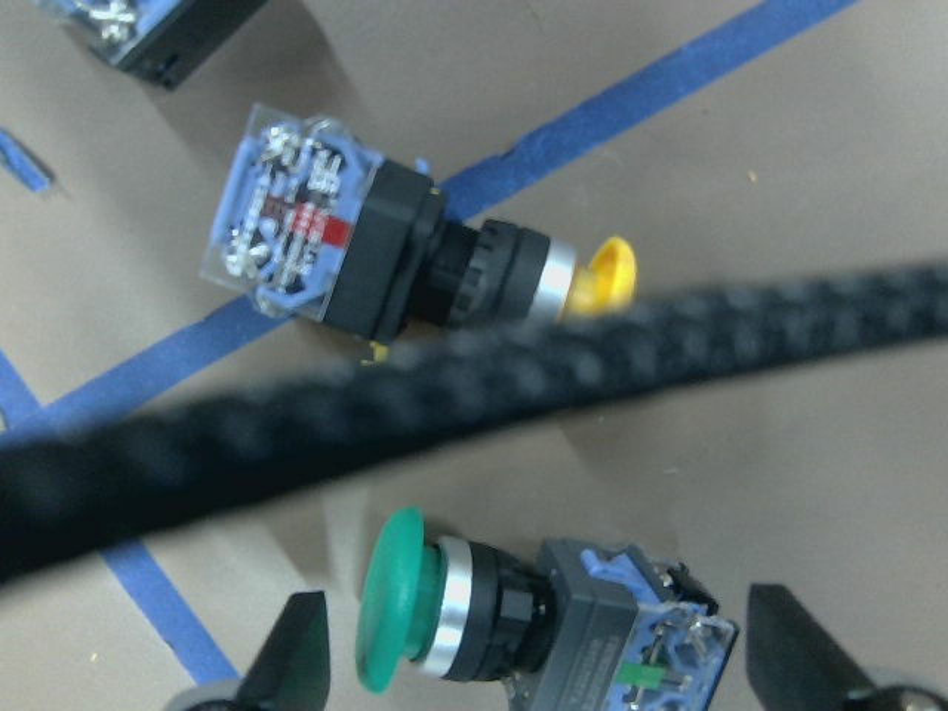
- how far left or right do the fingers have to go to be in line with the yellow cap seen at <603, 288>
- Measured sideways from the fingers, the position of the yellow cap seen at <603, 288> is 1.1 centimetres right.
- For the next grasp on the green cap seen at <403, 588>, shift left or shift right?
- To reach the green cap seen at <403, 588>, the hand has to go left.
